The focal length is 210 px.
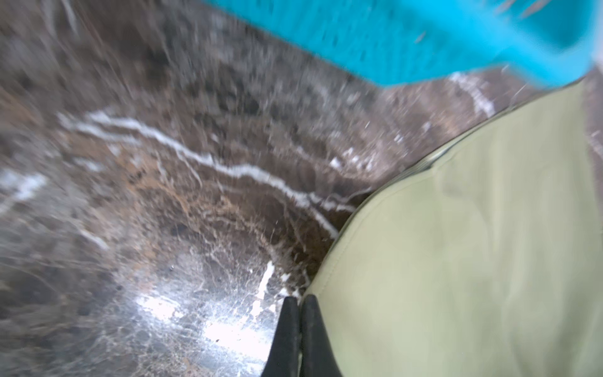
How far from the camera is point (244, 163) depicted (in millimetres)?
154

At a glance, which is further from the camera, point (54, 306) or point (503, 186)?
point (503, 186)

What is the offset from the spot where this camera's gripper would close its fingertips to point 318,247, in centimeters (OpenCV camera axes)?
(1.6, -0.6, 7.8)

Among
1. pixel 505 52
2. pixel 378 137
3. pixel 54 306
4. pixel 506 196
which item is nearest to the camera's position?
pixel 505 52

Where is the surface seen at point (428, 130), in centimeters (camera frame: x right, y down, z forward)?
(12.6, -5.3, 20.6)

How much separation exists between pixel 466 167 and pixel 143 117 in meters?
0.28

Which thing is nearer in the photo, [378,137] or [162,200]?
[162,200]

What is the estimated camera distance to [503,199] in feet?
0.72

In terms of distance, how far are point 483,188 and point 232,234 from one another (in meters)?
0.25

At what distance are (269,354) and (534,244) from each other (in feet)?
0.99

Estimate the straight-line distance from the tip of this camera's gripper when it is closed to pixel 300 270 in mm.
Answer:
74

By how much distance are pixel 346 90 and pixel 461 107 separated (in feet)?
0.44

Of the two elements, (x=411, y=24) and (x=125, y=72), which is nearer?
(x=411, y=24)

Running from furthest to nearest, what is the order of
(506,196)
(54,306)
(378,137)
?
1. (506,196)
2. (378,137)
3. (54,306)

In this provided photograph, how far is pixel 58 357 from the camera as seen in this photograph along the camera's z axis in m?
0.12

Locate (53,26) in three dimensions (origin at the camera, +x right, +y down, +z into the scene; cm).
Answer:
(-14.2, -8.8, 12.2)

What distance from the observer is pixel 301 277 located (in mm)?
168

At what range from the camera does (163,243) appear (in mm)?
139

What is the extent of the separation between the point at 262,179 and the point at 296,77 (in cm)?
8.0

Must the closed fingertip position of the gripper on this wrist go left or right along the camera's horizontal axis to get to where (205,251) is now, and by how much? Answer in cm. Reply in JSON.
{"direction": "left", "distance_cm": 6.4}

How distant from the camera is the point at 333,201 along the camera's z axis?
6.92 inches

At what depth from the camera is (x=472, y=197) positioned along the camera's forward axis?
0.692 ft

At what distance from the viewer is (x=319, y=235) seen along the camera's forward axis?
17.2cm

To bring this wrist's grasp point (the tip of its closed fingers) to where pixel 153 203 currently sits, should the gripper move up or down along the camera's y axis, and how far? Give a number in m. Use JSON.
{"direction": "up", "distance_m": 0.042}

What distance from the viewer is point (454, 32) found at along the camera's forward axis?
78mm

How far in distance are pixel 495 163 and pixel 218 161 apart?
274mm

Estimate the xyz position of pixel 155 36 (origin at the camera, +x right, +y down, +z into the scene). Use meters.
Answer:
(-0.094, -0.092, 0.137)
